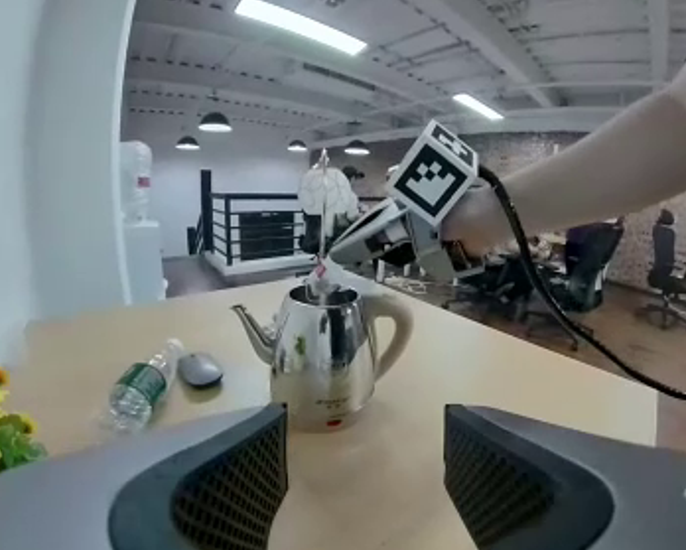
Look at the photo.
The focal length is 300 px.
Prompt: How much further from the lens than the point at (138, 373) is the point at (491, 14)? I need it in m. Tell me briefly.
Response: Close to 1.76 m.

